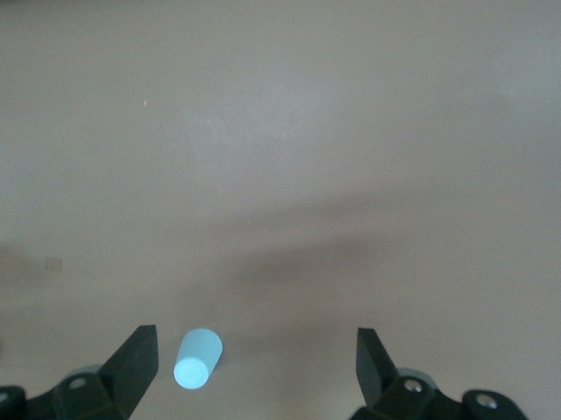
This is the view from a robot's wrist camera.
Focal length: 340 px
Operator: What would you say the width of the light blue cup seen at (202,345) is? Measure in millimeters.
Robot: 63 millimeters
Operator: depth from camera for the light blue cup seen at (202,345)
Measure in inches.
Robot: 22.8 inches
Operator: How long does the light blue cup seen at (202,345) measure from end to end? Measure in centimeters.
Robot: 10.5 centimeters
